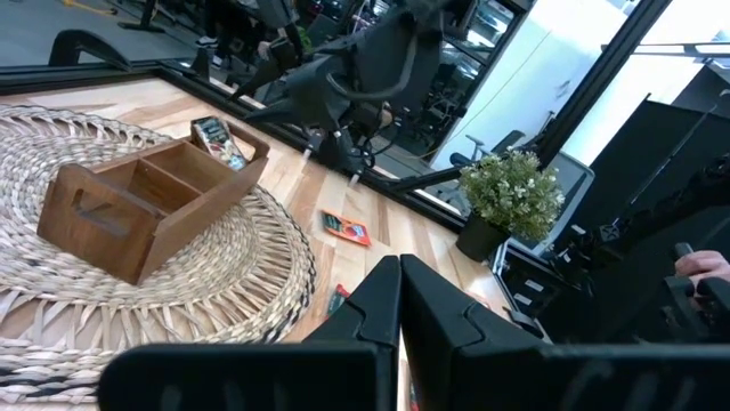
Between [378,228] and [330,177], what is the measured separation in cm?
15.5

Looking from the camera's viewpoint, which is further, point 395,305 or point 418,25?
point 418,25

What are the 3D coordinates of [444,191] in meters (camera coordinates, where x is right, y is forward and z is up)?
(0.192, 0.924, 0.044)

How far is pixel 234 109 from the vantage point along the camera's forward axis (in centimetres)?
72.1

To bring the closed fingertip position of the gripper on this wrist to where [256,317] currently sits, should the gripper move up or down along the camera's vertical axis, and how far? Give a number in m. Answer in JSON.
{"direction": "down", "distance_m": 0.072}

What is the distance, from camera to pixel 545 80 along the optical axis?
404.7 cm

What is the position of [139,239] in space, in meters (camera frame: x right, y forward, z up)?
(-0.159, 0.257, -0.021)

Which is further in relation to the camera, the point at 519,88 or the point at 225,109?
the point at 519,88

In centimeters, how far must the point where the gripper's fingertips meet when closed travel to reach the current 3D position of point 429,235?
61.9

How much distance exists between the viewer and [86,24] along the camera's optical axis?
3070 millimetres

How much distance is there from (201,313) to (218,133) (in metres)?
0.226

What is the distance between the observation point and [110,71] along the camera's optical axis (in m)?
0.557

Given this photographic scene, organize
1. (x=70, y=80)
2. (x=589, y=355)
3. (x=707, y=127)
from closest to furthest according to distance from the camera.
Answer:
1. (x=589, y=355)
2. (x=70, y=80)
3. (x=707, y=127)

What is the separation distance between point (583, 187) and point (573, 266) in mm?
1872

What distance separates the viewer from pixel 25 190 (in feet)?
0.978

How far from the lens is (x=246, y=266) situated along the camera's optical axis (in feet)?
1.177

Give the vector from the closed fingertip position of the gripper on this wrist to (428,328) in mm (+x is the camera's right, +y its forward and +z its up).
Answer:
(2, -37, -4)

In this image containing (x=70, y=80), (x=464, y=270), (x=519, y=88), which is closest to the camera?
(x=70, y=80)

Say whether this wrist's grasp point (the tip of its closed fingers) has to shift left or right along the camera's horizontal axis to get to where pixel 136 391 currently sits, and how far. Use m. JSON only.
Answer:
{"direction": "left", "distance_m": 0.033}

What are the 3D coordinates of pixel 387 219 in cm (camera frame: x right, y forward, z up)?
(3.7, 67.4, -1.9)

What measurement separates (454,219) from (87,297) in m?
0.712

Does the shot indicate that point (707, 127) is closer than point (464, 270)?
No

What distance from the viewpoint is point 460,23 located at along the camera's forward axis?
1.094 feet

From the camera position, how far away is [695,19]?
11.388ft

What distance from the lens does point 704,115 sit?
2146 millimetres

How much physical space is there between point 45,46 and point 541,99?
14.486ft

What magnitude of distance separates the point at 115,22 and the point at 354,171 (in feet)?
13.096
